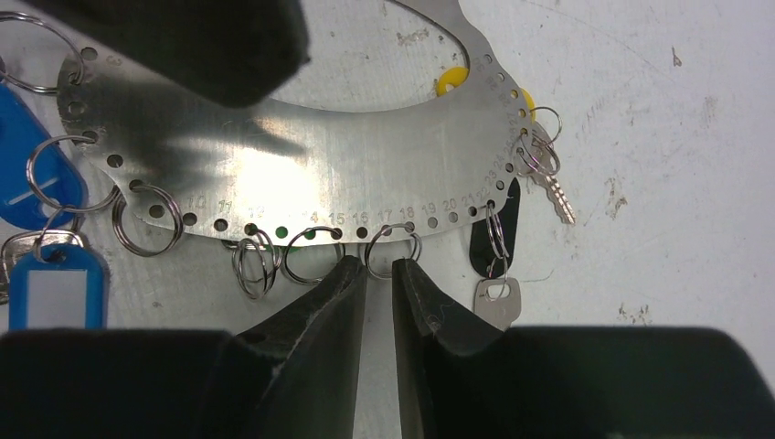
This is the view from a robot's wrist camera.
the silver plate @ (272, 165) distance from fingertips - 5.3 centimetres
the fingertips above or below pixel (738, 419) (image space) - above
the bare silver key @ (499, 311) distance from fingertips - 6.4 centimetres
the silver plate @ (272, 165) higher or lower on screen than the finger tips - higher
